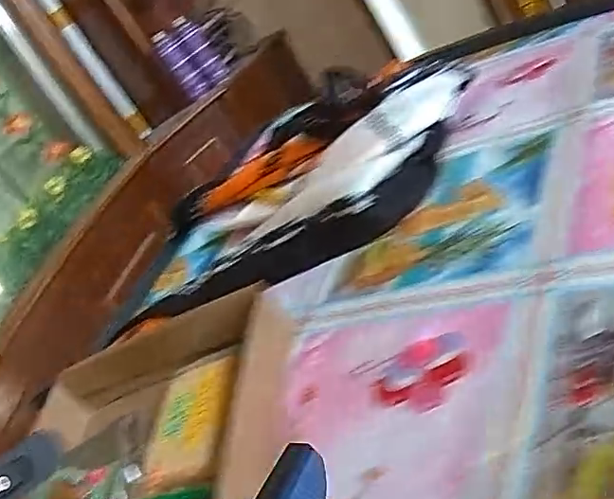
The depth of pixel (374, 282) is 0.324 meters.
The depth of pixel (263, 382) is 0.285 meters.
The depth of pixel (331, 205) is 0.362 meters.
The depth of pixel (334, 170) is 0.387 meters.
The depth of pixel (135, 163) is 1.418 meters.
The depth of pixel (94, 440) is 0.327 meters.
